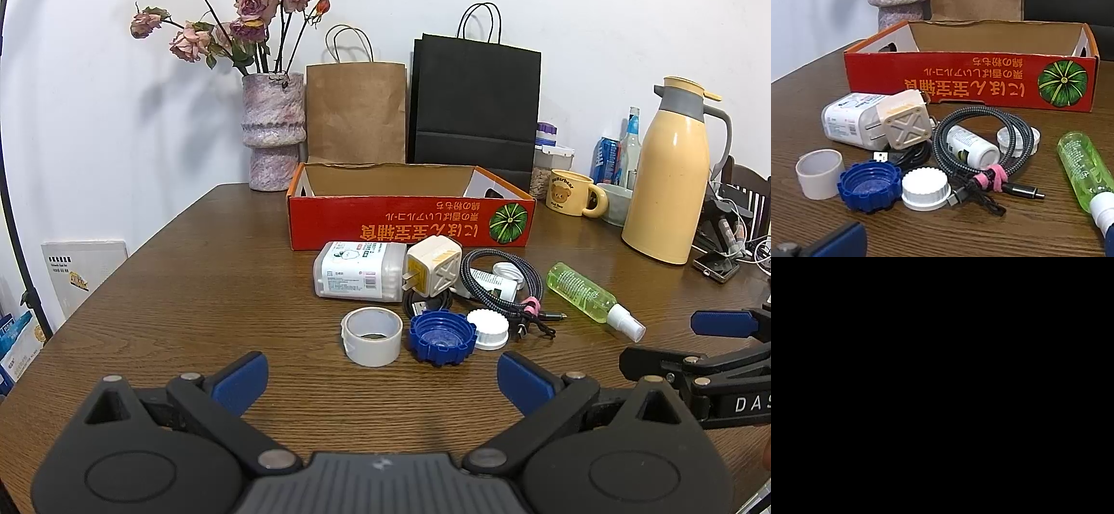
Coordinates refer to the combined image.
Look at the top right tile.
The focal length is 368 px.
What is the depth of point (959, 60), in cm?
43.4
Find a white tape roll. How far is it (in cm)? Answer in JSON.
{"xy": [819, 174], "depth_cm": 28.6}
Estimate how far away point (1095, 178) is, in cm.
26.6
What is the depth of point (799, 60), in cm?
100.2
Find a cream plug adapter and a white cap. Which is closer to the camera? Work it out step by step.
Cream plug adapter: at (902, 124), depth ≈ 32.1 cm
White cap: at (925, 188), depth ≈ 28.4 cm
Depths: 28.4 < 32.1
Closer to the camera: white cap
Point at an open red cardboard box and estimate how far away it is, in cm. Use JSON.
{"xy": [971, 83], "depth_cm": 44.7}
